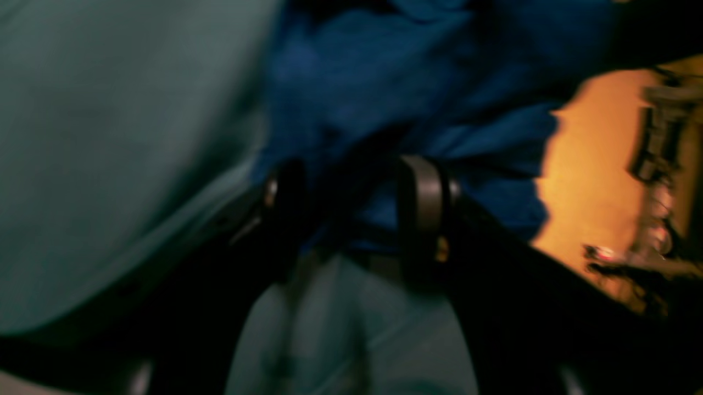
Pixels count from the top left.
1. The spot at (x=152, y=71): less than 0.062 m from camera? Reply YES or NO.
NO
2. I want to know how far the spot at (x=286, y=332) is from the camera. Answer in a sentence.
Looking through the camera, the spot at (x=286, y=332) is about 18.5 cm away.
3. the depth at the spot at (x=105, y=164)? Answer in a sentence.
Looking through the camera, the spot at (x=105, y=164) is about 14.5 cm away.
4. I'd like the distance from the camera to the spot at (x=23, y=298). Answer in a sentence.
Along the camera's viewing axis, the spot at (x=23, y=298) is 13.8 cm out.
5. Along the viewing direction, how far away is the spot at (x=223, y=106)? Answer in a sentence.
The range from the camera to the spot at (x=223, y=106) is 16.1 cm.
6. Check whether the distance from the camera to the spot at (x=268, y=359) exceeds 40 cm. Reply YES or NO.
NO
